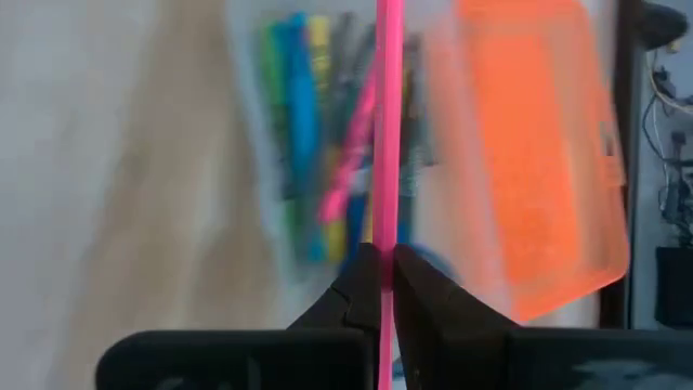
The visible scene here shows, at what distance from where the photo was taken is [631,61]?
1.179 feet

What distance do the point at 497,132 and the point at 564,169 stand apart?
0.09m

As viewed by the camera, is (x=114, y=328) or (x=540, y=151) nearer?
(x=114, y=328)

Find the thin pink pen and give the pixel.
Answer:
(387, 130)

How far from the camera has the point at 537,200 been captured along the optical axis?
28.6 cm

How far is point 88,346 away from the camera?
0.15 m

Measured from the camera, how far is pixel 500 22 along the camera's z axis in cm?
26.6

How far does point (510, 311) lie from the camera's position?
0.23 m

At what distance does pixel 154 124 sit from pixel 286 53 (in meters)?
0.07

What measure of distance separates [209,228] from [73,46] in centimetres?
9.7

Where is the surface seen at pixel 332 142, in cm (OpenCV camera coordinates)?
(-0.7, -2.9, 18.4)

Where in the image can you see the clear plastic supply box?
(325, 153)

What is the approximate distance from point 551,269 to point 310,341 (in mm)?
302

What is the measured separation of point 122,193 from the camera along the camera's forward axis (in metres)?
0.16

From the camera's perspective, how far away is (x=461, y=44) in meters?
0.26

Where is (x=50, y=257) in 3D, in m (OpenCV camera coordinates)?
(-0.121, 0.024, 0.142)

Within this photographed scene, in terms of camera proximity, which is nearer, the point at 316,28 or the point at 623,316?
the point at 316,28

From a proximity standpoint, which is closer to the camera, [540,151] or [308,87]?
[308,87]

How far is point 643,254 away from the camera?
2073mm
